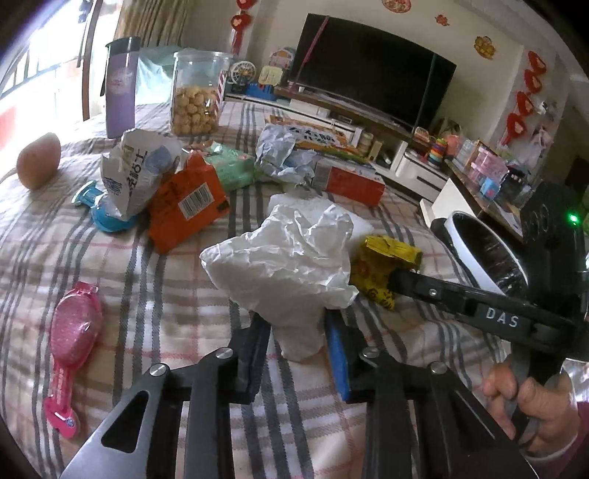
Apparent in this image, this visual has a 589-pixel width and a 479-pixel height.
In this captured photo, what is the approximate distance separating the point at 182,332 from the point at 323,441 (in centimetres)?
10.3

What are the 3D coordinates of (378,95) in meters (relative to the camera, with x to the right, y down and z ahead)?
(0.587, -1.151, 1.286)

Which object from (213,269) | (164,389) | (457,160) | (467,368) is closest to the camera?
(164,389)

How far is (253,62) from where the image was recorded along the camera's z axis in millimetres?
1483

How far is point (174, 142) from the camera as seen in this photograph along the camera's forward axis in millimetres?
145

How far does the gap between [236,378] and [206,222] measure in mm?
112

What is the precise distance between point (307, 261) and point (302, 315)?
0.086ft

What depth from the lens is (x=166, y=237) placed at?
0.144 meters

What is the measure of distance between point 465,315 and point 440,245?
156mm

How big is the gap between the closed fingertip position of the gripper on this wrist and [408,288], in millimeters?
82

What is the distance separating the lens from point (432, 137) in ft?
4.282

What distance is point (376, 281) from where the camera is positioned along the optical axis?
0.163 m

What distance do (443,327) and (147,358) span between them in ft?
0.710

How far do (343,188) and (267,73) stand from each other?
1865 millimetres

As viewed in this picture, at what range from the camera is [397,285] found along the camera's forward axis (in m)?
0.156

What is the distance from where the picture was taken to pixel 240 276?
9.1cm

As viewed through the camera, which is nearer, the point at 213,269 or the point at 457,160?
the point at 213,269

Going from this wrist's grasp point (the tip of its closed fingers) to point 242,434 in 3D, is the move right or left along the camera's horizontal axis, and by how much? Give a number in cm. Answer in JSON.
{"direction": "left", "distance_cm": 2.9}

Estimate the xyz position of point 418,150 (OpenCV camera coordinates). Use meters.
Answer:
(0.876, -0.747, 1.360)

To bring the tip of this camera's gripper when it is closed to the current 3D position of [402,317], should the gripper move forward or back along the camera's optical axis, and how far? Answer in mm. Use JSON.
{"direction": "forward", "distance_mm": 35}

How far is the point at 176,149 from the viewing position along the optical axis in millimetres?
148

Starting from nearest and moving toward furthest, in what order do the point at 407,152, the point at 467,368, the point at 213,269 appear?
the point at 213,269 < the point at 467,368 < the point at 407,152

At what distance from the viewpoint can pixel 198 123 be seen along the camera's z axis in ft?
0.986

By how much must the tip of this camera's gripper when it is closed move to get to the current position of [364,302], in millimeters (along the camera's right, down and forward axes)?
(52, 3, 37)

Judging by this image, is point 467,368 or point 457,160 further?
point 457,160

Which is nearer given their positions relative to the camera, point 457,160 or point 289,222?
point 289,222

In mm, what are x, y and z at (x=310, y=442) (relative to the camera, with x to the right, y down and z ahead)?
(7, 103, 92)
